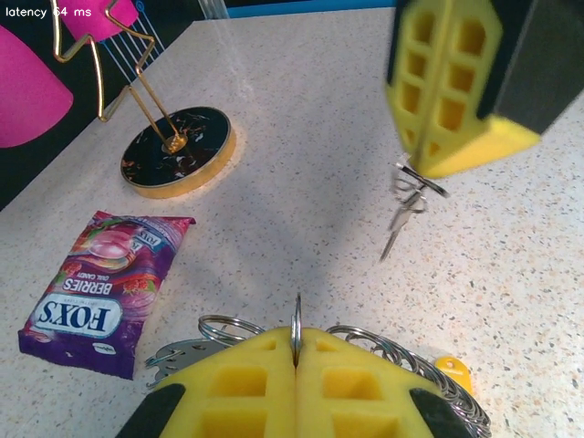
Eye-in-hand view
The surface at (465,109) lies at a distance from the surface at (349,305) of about two hundred ten millimetres.
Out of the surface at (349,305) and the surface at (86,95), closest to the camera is the surface at (349,305).
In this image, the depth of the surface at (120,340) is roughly three hundred five millimetres.
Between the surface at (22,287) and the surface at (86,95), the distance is three hundred forty-two millimetres.
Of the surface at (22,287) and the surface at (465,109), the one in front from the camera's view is the surface at (465,109).
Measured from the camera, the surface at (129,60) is six hundred forty-nine millimetres away.
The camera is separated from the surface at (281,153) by four hundred twenty-nine millimetres.
